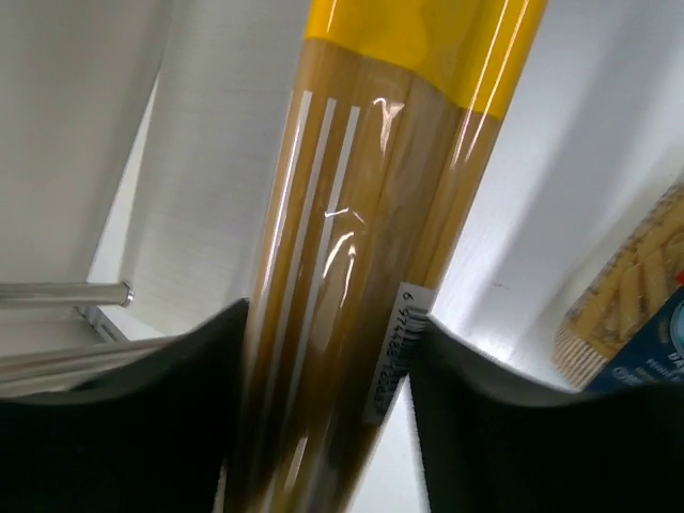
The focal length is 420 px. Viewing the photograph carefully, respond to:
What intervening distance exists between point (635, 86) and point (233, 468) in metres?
0.354

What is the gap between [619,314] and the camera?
0.250 meters

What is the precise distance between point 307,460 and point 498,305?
261 millimetres

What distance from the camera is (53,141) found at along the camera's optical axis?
0.513m

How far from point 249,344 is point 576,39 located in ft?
1.151

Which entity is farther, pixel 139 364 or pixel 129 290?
pixel 129 290

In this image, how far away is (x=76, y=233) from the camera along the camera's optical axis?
1.898 feet

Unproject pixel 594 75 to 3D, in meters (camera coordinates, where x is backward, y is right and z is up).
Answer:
(-0.312, 0.190, 0.139)

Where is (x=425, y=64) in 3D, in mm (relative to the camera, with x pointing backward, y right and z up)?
(-94, 19, 44)

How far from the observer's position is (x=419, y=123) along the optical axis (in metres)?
0.097

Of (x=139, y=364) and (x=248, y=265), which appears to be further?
(x=248, y=265)

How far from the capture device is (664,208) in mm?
252

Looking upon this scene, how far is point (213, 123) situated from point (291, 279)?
370 mm

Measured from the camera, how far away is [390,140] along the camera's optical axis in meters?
0.096

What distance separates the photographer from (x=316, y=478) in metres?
0.120

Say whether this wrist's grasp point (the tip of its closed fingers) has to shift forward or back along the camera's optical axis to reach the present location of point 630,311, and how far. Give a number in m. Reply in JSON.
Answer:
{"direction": "forward", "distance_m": 0.097}

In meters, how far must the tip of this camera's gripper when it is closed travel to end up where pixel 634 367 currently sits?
0.198

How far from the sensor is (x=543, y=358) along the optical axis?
0.320 m

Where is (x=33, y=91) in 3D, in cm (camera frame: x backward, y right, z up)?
(-47.5, -35.3, 19.4)

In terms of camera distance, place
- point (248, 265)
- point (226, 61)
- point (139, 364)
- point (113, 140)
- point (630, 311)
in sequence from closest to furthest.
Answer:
point (139, 364)
point (630, 311)
point (248, 265)
point (226, 61)
point (113, 140)

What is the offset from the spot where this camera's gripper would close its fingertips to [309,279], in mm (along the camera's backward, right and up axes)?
(47, -2, 12)

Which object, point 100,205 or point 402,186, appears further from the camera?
point 100,205

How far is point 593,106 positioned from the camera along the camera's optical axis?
1.022 feet

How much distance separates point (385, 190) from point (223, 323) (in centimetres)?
6.1

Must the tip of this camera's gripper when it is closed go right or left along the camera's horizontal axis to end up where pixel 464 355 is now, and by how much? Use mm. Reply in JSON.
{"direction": "right", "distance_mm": 34}

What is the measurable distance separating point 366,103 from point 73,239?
61.5cm

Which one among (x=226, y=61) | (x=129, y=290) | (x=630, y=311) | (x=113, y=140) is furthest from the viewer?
(x=113, y=140)
